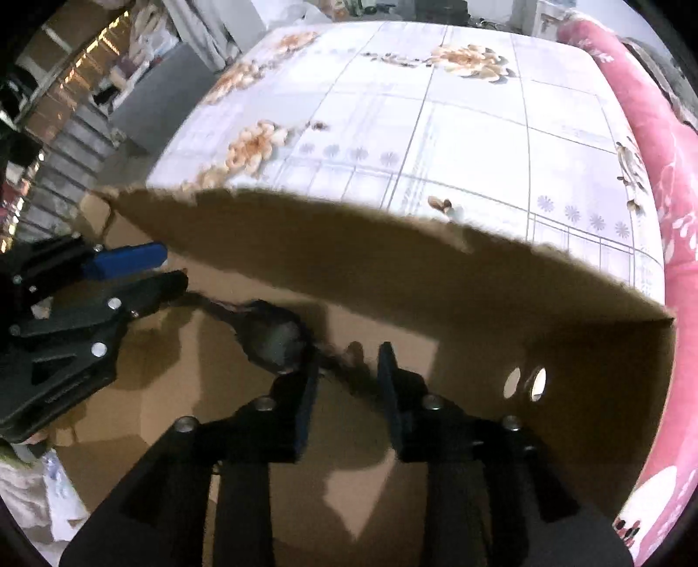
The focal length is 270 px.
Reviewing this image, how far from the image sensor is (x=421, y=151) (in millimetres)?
183

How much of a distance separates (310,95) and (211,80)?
4.544 feet

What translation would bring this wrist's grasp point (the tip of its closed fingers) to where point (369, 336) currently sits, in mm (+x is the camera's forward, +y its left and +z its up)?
(29, -13, 8)

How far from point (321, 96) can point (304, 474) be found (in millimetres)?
336

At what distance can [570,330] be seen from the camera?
0.316 feet

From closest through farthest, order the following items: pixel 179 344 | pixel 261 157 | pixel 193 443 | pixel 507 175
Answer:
pixel 193 443 < pixel 507 175 < pixel 179 344 < pixel 261 157

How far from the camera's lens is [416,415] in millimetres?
76

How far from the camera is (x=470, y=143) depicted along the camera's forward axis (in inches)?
6.94

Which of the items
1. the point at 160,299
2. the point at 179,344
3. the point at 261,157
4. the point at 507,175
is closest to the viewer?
the point at 160,299

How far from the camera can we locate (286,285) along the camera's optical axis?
0.17 metres

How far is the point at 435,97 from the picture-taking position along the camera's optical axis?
0.20 metres

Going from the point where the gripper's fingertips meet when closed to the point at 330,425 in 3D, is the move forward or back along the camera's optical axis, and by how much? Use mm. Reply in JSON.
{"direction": "forward", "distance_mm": 24}

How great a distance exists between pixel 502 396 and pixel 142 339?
0.28 metres

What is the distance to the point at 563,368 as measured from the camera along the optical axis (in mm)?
99

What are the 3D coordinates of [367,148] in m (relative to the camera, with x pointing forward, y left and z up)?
(0.195, -0.018, 0.113)

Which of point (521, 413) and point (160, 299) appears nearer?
point (160, 299)

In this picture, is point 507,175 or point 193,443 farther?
point 507,175

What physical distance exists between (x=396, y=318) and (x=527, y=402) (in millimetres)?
98

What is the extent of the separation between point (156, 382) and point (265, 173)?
21.2 centimetres

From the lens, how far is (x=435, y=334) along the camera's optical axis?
150 mm

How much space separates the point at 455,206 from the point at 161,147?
5.216ft

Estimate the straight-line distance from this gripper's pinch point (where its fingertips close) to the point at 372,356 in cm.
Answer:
3.1

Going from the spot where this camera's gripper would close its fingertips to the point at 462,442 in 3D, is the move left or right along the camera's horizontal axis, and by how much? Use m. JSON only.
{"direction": "right", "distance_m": 0.033}

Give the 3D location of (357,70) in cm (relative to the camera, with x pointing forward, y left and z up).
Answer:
(22.9, -1.4, 24.6)

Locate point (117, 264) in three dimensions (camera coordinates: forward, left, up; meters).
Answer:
(0.103, 0.121, 0.013)

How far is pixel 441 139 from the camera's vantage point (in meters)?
0.18

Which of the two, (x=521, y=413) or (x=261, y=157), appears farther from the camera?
(x=261, y=157)
